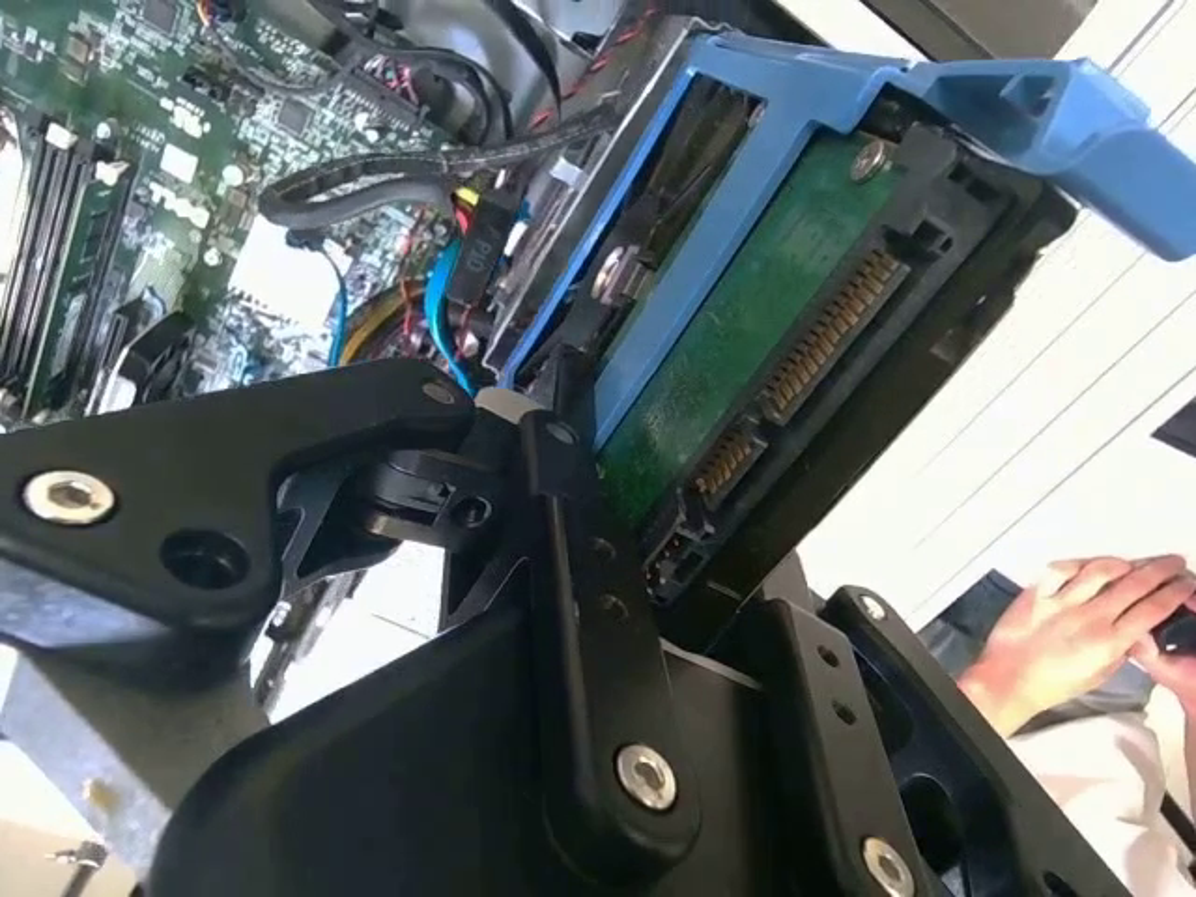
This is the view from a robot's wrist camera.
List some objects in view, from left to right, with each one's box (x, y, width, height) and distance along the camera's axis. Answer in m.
1. green computer motherboard: [0, 0, 443, 346]; 0.321 m
2. black cable: [258, 178, 194, 52]; 0.171 m
3. black cable: [260, 105, 359, 112]; 0.183 m
4. black cable: [306, 0, 208, 140]; 0.312 m

